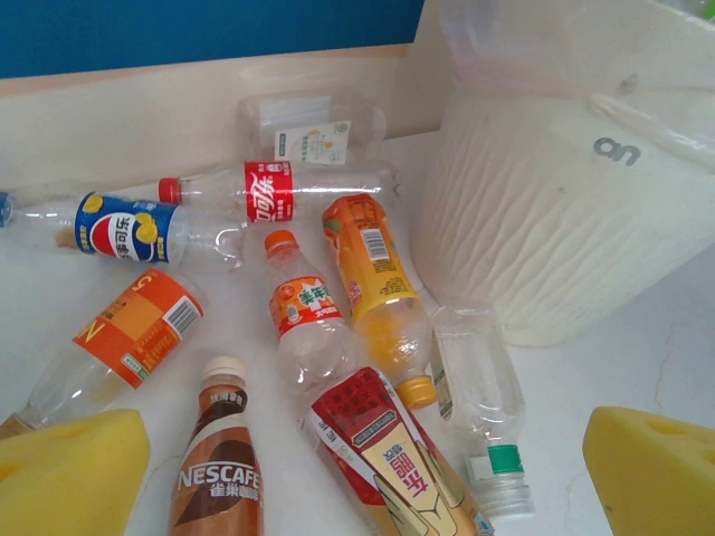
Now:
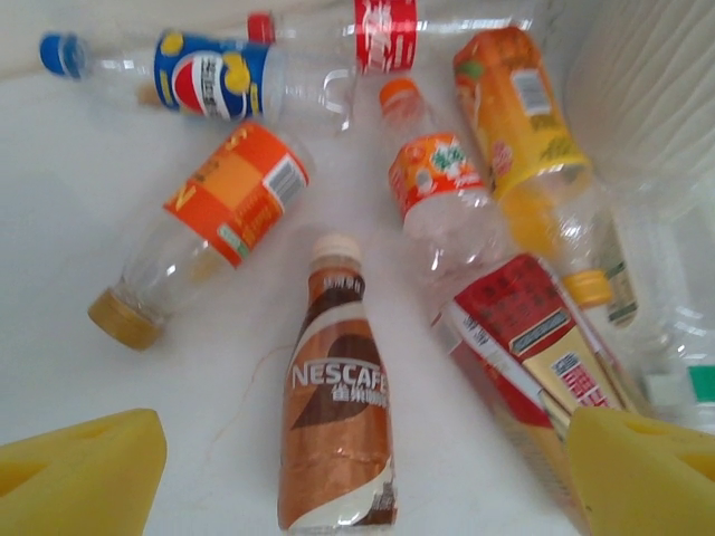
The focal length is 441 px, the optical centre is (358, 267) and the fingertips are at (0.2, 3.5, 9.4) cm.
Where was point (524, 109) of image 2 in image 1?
[370, 257]
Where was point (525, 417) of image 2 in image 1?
[367, 498]
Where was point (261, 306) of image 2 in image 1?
[157, 421]
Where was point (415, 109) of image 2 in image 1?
[289, 256]
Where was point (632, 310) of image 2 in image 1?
[451, 407]
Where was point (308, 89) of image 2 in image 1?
[206, 239]
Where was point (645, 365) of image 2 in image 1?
[465, 449]
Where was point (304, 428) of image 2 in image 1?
[186, 524]
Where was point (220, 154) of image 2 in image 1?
[127, 295]
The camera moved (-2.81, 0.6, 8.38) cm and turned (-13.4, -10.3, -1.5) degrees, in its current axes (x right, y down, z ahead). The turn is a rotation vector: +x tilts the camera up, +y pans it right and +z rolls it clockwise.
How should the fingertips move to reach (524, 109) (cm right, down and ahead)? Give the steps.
Same point in image 1: (370, 257)
Lens distortion: small
Corrected for the turn = (370, 257) rotated by (13.4, 10.3, 1.5) degrees = (454, 151)
Parallax in x = 454 - 524 = -70 px
Pixels from centre = 454 - 358 = 96 px
Depth = (focal length * move right - pixels from centre * move ahead) / parallax = (441 * (-2.81) - 96 * 8.38) / (-70) = (-1239.21 - 804.48) / (-70) = -2043.69 / (-70) = 29.2 cm
Right of the camera ≈ 11.1 cm
Down from the camera ≈ -10.5 cm
From the fingertips = (right, down, depth) - fingertips = (11.1, -10.5, 29.2) - (0.2, 3.5, 9.4) = (10.9, -14.0, 19.8) cm
Between the fingers? no
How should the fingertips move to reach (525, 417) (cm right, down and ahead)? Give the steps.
Same point in image 1: (367, 498)
Lens distortion: small
Corrected for the turn = (367, 498) rotated by (13.4, 10.3, 1.5) degrees = (439, 383)
Parallax in x = 439 - 525 = -86 px
Pixels from centre = 439 - 358 = 81 px
Depth = (focal length * move right - pixels from centre * move ahead) / parallax = (441 * (-2.81) - 81 * 8.38) / (-86) = (-1239.21 - 678.78) / (-86) = -1917.99 / (-86) = 22.3 cm
Right of the camera = (x - centre x) * depth / focal length = (525 - 358) * 22.3 / 441 = 8.4 cm
Down from the camera = (y - centre y) * depth / focal length = (417 - 267) * 22.3 / 441 = 7.6 cm
From the fingertips = (right, down, depth) - fingertips = (8.4, 7.6, 22.3) - (0.2, 3.5, 9.4) = (8.2, 4.1, 12.9) cm
Between the fingers? no
